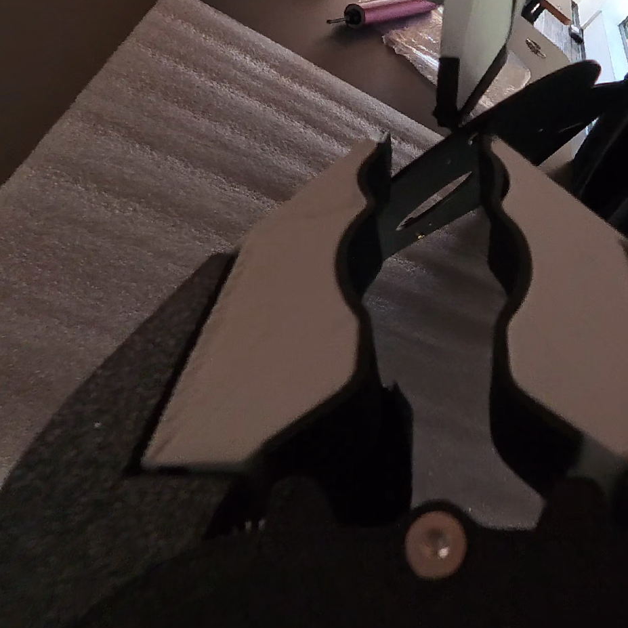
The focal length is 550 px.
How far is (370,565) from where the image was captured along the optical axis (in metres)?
0.057

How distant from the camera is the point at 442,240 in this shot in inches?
12.79

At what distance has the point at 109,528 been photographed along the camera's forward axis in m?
0.069

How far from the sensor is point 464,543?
56 mm

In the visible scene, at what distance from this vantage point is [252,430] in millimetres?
74

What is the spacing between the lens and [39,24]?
0.274 metres

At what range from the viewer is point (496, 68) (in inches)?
5.32

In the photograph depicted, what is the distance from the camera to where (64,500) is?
0.238ft

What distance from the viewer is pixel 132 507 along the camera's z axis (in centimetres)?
7.0
